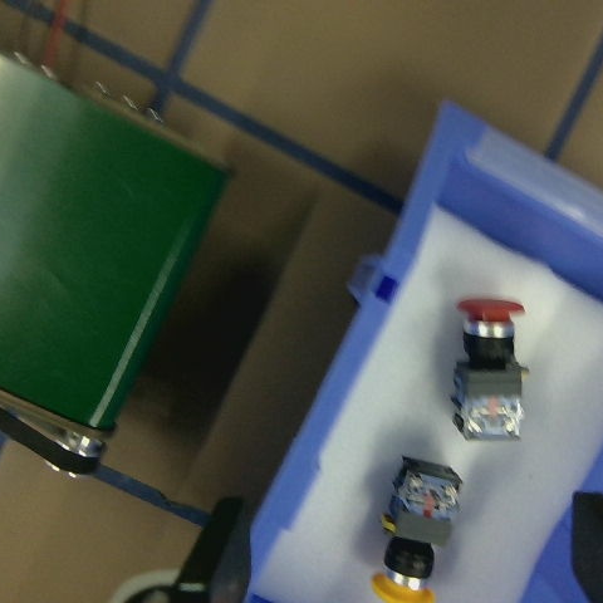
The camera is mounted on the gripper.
Using the gripper's own axes, the move from the fingertips to the red mushroom-cap button is 5.4 centimeters right, 3.8 centimeters up and 17.9 centimeters forward.
You point straight at the foam after moving 13.0 centimeters right and 0.7 centimeters up.
The forward distance from the fingertips along the gripper's pointing direction to the foam is 22.1 centimeters.
